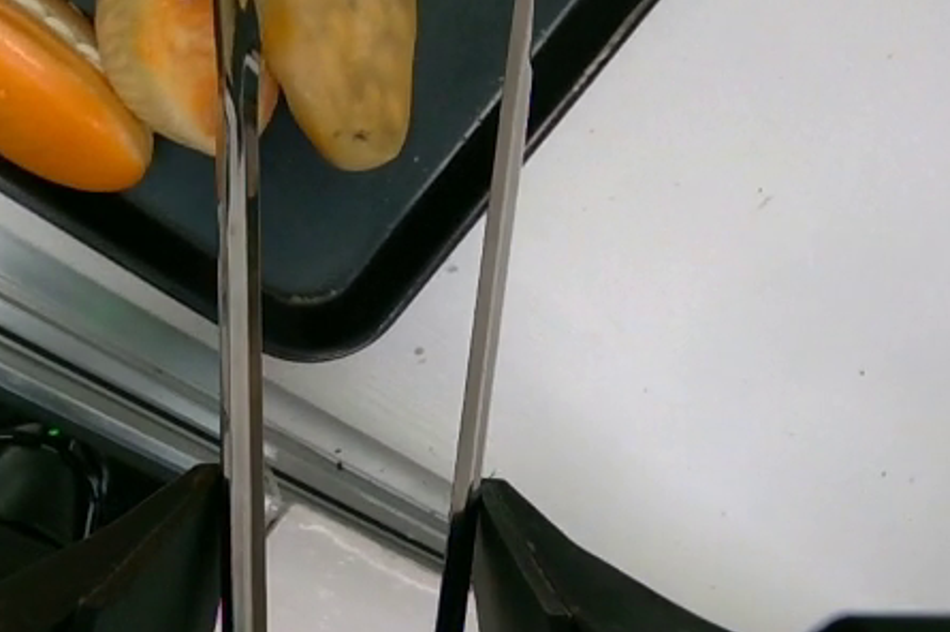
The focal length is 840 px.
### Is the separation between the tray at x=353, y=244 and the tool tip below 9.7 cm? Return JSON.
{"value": false}

